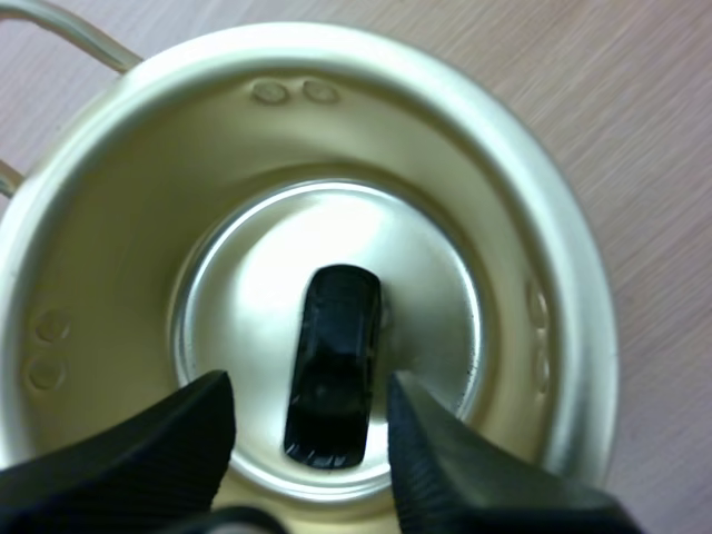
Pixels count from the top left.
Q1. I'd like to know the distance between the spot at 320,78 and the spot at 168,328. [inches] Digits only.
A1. 4.5

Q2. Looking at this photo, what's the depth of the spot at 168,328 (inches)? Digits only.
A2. 6.6

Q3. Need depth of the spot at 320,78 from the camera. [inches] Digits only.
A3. 4.3

